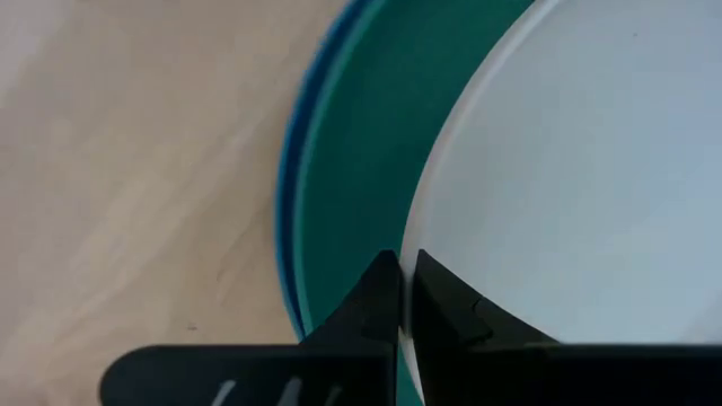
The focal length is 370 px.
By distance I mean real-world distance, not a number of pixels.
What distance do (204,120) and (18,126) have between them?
60mm

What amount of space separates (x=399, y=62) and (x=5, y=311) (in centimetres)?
17.1

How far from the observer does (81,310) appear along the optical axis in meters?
0.138

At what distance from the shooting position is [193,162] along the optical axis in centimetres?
13.5

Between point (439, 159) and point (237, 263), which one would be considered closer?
point (439, 159)

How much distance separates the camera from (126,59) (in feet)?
0.408

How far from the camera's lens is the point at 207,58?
12.9 centimetres

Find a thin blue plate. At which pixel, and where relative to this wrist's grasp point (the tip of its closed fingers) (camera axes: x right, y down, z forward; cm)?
[285,244], offset (-4.0, -0.5, 3.2)

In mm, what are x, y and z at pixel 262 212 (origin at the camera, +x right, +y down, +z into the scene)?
(-40, 2, 144)

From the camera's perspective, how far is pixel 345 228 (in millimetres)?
142

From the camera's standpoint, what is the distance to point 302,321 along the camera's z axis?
147mm

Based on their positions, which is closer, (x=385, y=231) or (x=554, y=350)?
(x=554, y=350)

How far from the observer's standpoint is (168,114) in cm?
13.0

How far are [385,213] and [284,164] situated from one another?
0.141 feet

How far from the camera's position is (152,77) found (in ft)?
0.416

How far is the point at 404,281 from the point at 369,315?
0.024 meters

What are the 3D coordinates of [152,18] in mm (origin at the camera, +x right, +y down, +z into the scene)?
(-72, -64, 123)

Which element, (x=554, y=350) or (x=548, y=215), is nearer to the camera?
(x=554, y=350)
